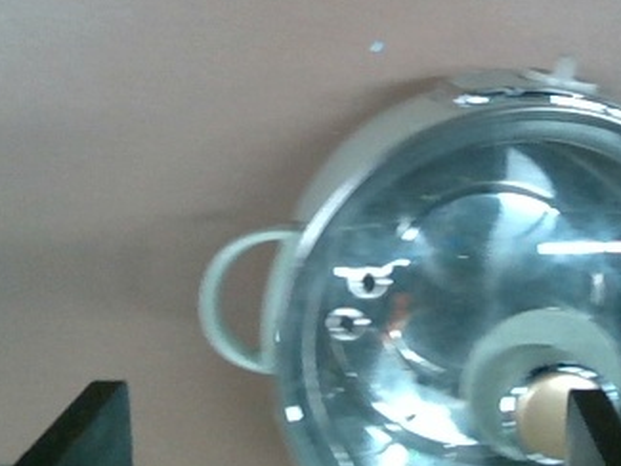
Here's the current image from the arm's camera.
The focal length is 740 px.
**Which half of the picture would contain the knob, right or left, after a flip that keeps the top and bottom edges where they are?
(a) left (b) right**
(a)

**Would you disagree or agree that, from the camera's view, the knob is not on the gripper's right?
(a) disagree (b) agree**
(a)

